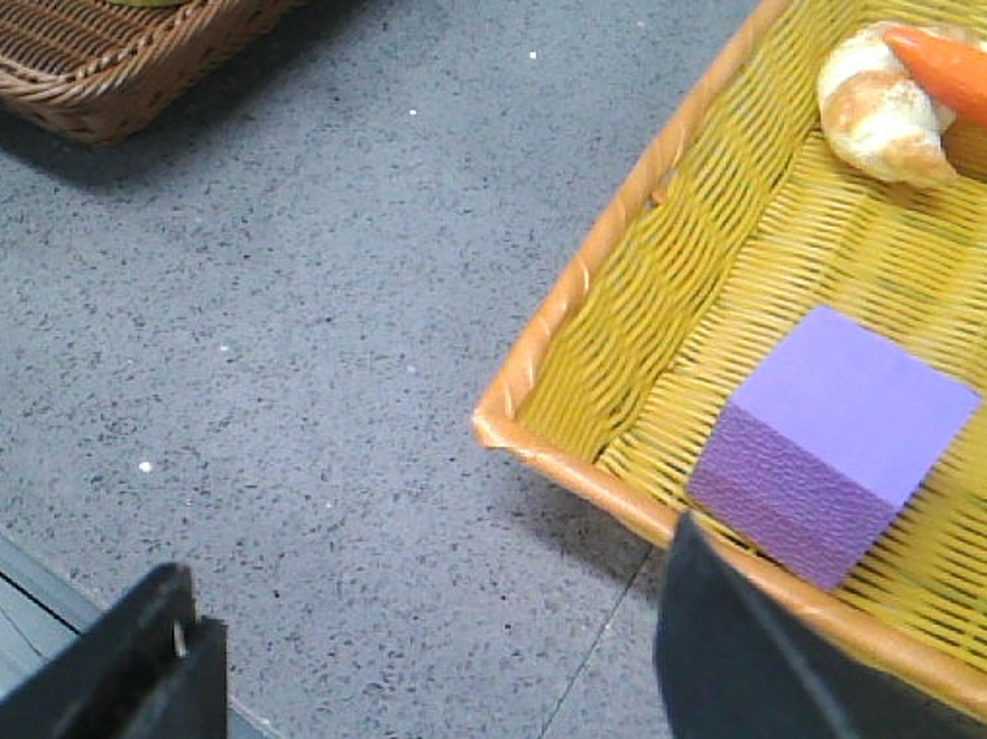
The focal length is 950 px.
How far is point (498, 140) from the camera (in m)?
0.493
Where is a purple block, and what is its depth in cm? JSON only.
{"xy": [833, 434], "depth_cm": 30.2}
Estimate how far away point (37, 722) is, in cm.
7.9
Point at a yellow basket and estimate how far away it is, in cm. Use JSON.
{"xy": [738, 227], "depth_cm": 43.3}
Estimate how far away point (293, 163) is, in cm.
47.7
